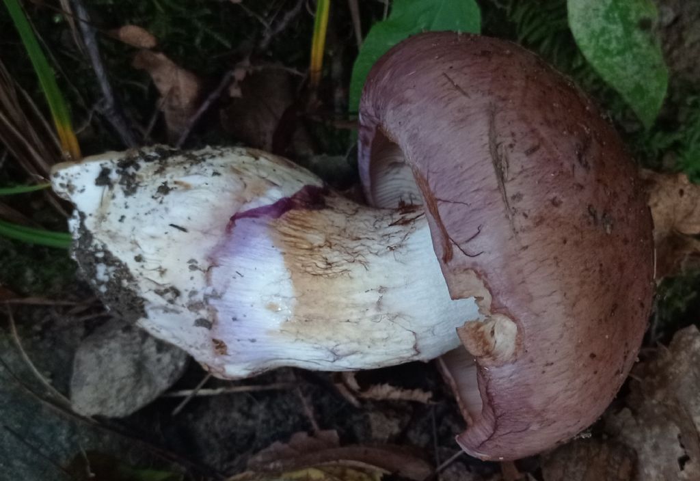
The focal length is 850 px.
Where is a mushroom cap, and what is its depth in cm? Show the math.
Pixel: (517, 228)
Opposite edges: (446, 32), (583, 427)
Size in the image = √((583 - 446)² + (427 - 32)²) = 418 px
Actual size ≈ 7.2 cm
Depth = focal length × actual size / size in the image = 850 × 7.2 / 418 = 14.6 cm
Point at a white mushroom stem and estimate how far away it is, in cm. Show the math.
Pixel: (256, 263)
Opposite edges: (57, 189), (476, 319)
Size in the image = √((476 - 57)² + (319 - 189)²) = 439 px
Actual size ≈ 9.0 cm
Depth = focal length × actual size / size in the image = 850 × 9.0 / 439 = 17.4 cm
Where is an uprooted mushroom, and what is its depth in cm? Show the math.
Pixel: (406, 264)
Opposite edges: (74, 234), (649, 251)
Size in the image = √((649 - 74)² + (251 - 234)²) = 575 px
Actual size ≈ 10.8 cm
Depth = focal length × actual size / size in the image = 850 × 10.8 / 575 = 16.0 cm
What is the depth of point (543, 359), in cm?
14.5
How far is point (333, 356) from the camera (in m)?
0.179
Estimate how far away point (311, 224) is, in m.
0.177
